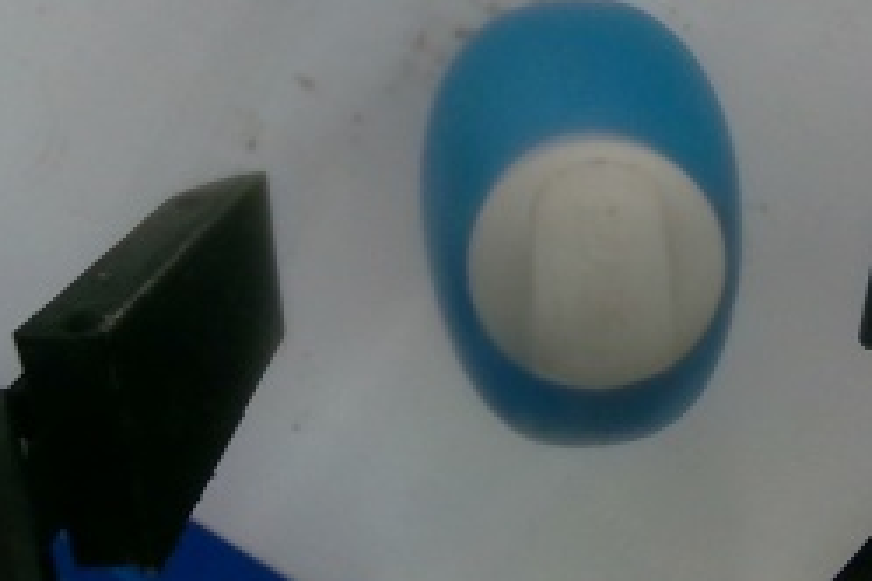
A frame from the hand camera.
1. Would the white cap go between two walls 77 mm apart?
Yes
